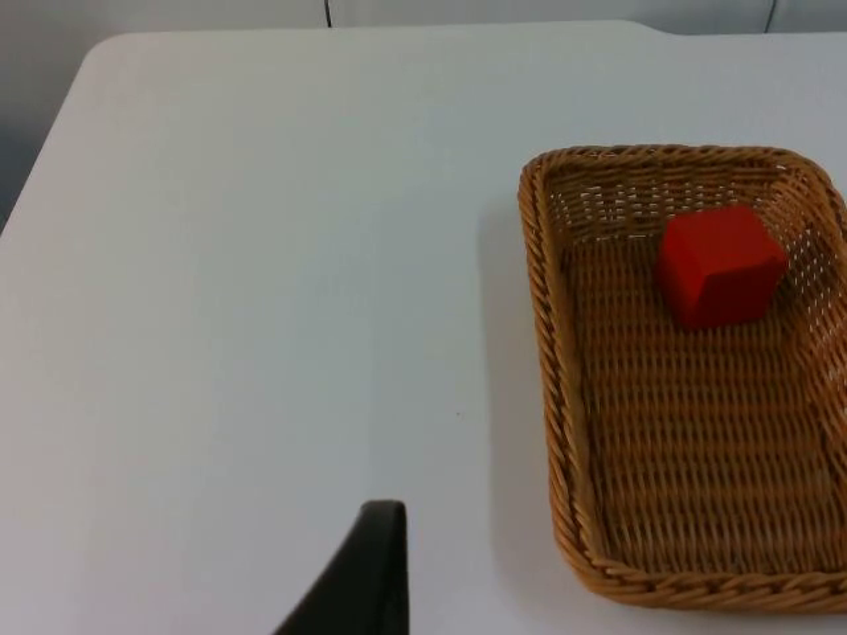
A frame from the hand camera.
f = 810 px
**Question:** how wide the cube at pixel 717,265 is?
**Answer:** The cube at pixel 717,265 measures 2.9 inches across.

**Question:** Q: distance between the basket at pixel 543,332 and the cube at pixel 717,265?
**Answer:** Straight-line distance, the basket at pixel 543,332 to the cube at pixel 717,265: 4.3 inches.

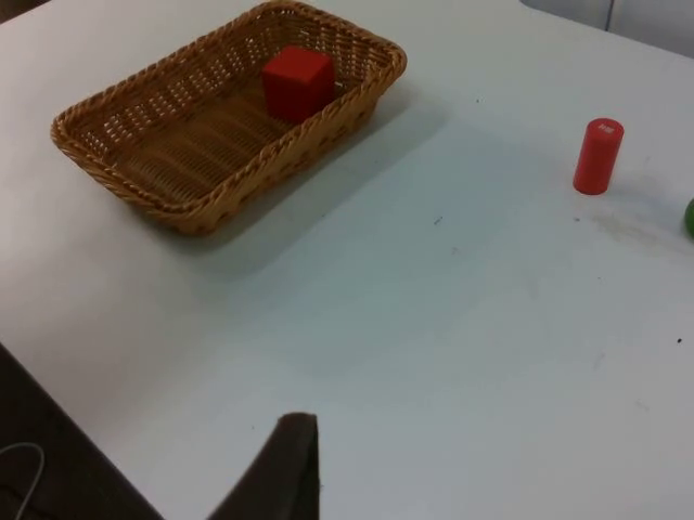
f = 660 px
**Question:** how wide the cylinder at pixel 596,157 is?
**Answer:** The cylinder at pixel 596,157 measures 1.1 inches across.

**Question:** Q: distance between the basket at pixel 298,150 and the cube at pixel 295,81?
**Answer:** Straight-line distance, the basket at pixel 298,150 to the cube at pixel 295,81: 2.8 inches.

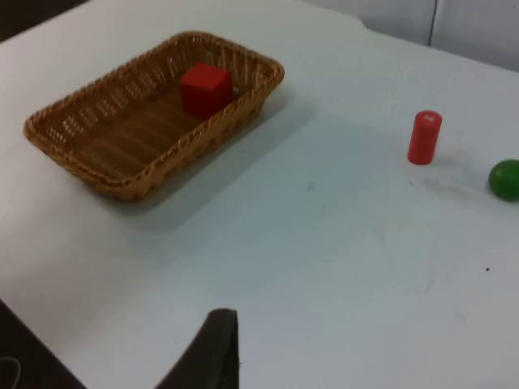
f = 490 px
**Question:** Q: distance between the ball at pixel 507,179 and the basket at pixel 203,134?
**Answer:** Straight-line distance, the ball at pixel 507,179 to the basket at pixel 203,134: 12.9 inches.

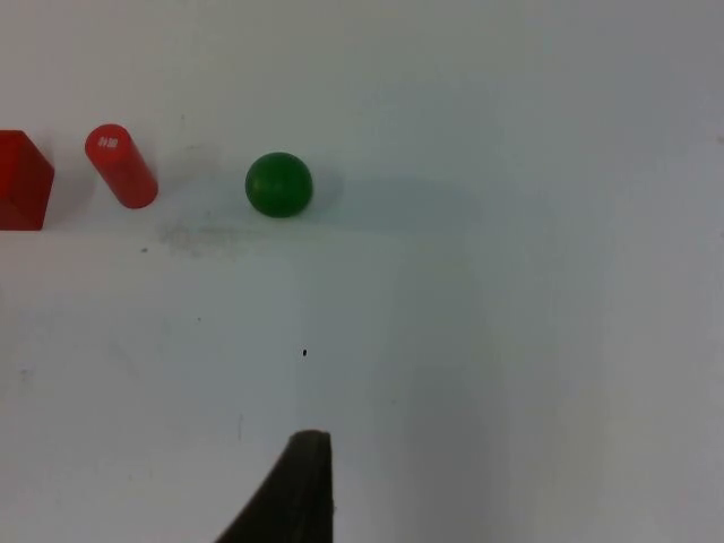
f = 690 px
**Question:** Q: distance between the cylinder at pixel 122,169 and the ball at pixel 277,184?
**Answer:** Straight-line distance, the cylinder at pixel 122,169 to the ball at pixel 277,184: 3.8 inches.

